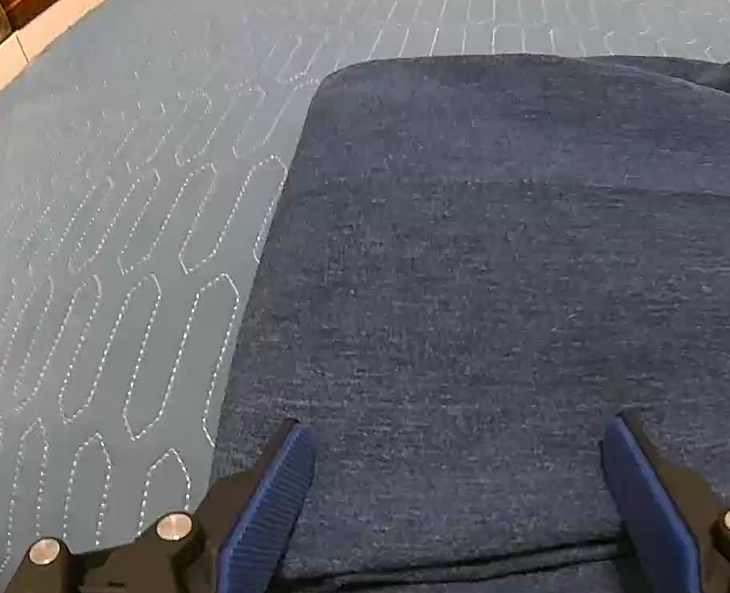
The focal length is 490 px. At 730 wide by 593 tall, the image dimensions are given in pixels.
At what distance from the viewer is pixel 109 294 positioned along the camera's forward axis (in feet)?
0.602

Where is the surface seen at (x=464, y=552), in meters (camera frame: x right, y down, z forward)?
(0.022, 0.062, 0.108)

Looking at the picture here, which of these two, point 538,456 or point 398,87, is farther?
point 398,87

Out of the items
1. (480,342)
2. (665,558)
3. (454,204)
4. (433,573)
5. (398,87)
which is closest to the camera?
(665,558)

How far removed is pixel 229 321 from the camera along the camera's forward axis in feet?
0.538

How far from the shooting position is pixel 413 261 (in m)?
0.163

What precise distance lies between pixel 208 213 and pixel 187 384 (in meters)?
0.078

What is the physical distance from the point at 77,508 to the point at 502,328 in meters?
0.150

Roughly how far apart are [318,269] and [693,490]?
13.0cm

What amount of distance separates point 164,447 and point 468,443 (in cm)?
9.2

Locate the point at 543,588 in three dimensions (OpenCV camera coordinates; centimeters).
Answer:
(4.1, 7.2, 10.1)

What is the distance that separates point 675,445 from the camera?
111 mm

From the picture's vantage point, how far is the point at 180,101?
0.271m

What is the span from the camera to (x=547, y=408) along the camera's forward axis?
127 millimetres

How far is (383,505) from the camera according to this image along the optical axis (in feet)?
0.383

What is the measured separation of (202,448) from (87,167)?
7.92 inches

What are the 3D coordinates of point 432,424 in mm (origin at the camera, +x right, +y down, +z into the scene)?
(18, 35, 131)

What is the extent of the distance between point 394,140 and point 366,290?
0.079 m

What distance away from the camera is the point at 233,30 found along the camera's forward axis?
0.329 metres

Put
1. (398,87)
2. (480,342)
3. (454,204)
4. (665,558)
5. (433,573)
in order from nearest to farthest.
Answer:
(665,558), (433,573), (480,342), (454,204), (398,87)

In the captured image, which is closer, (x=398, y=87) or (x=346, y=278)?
(x=346, y=278)

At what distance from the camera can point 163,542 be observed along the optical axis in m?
0.073

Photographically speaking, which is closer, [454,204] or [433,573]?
[433,573]
